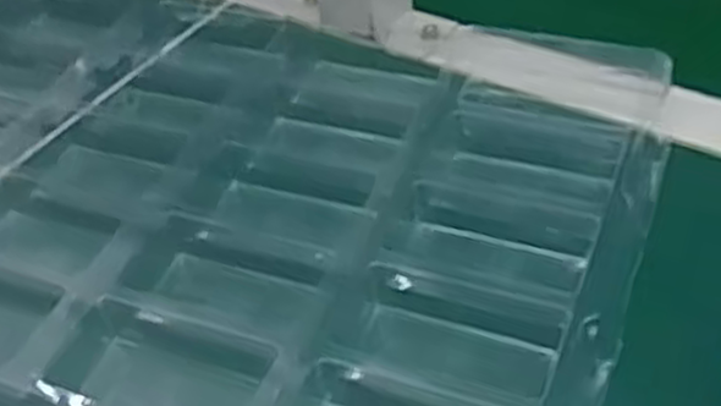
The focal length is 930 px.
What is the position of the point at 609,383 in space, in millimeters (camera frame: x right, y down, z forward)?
(95, 69, 354)

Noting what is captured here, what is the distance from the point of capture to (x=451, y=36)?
54.0 centimetres

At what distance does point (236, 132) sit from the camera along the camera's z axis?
0.486 m

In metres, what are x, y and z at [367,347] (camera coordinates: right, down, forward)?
(0.002, 0.060, 0.382)

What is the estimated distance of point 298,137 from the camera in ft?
1.630

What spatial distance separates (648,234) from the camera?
414 mm

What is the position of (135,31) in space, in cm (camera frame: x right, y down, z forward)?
(-13.8, -10.4, 56.7)

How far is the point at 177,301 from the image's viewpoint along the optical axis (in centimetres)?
40.7

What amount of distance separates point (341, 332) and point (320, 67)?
0.200 metres

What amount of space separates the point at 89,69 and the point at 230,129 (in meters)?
0.111

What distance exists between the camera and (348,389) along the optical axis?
0.365 m

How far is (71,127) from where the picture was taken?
1.673 feet

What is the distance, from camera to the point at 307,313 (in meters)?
0.396

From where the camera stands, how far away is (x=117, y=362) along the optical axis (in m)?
0.387
